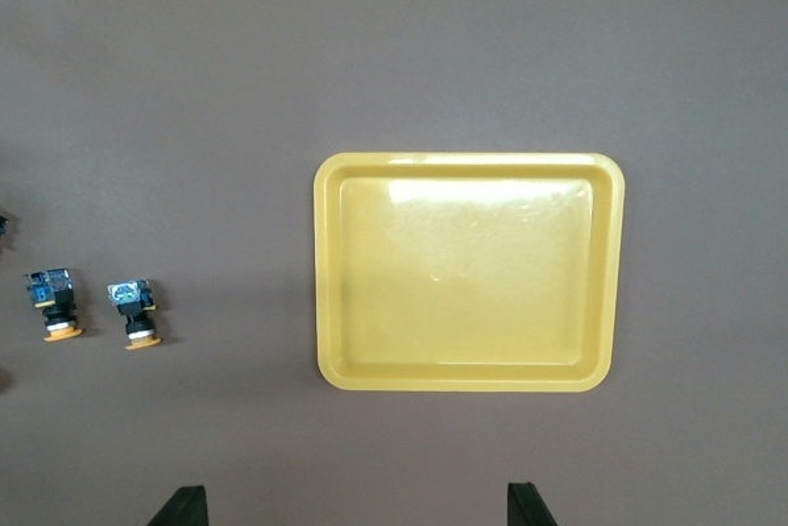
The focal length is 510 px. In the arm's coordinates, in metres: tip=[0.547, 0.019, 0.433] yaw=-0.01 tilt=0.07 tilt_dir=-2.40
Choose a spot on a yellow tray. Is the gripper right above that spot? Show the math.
Yellow tray: at (465, 266)
Where the gripper would land: (397, 298)
Gap right in the image ≈ 0.080 m
Gap up in the image ≈ 0.036 m
Image right, in the arm's axes = (cos(yaw), sin(yaw)) = (cos(-0.01), sin(-0.01)) = (1.000, -0.010)
Image up, in the arm's axes = (-sin(yaw), cos(yaw)) = (0.010, 1.000)
Move = gap right × image right + gap up × image up = 0.080 × (1.000, -0.010) + 0.036 × (0.010, 1.000) = (0.080, 0.035) m
Target = tip + move = (0.547, 0.019) + (0.080, 0.035) = (0.627, 0.054) m
Length of the move = √(0.080² + 0.035²) = 0.087 m
Lined up (within 0.02 m)? 0.087 ≥ 0.02, so no
